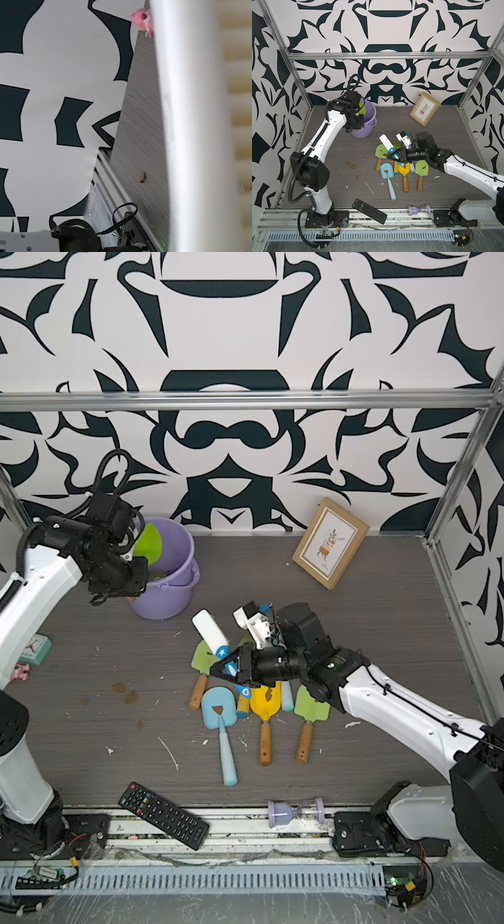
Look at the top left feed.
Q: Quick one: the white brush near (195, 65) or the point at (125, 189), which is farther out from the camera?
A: point at (125, 189)
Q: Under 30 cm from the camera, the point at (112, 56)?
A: no
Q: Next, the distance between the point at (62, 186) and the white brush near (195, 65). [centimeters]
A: 70.2
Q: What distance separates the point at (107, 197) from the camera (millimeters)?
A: 657
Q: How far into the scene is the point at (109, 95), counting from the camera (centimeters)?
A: 68.3
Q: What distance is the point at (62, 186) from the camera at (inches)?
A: 28.6
